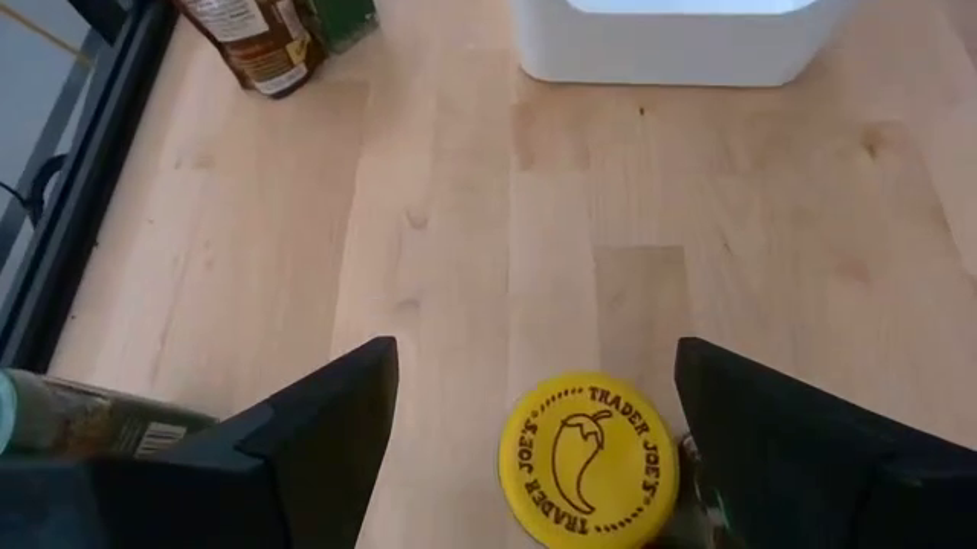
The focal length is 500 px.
If only the left half of the picture were blacked out, would the green-lidded jar be mostly blacked out too?
yes
Sweeping your gaze from the left side of the picture, which of the green-lidded jar or the yellow lid would you notice later?
the yellow lid
